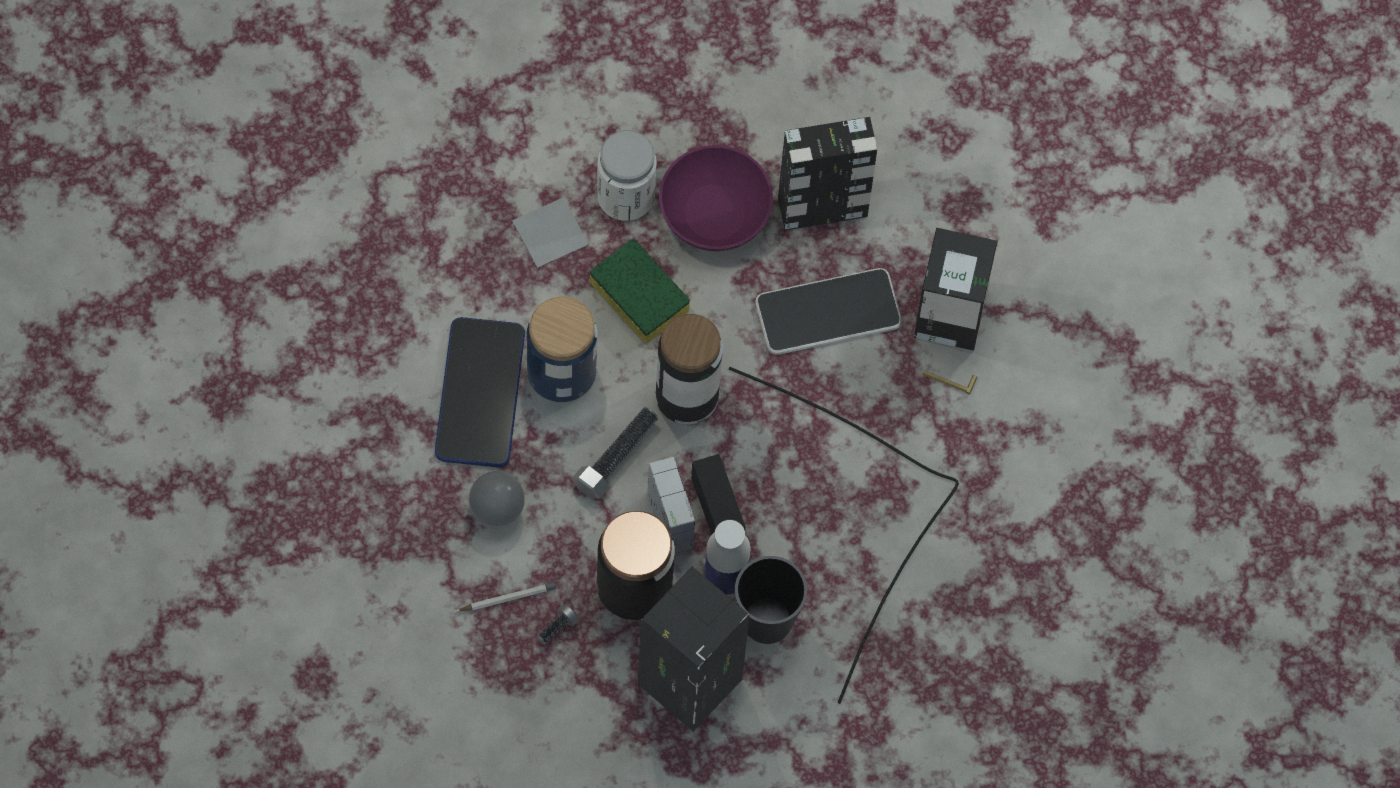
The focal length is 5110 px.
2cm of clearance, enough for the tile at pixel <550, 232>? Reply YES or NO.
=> NO
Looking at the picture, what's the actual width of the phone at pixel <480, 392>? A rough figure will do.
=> Just about 8cm.
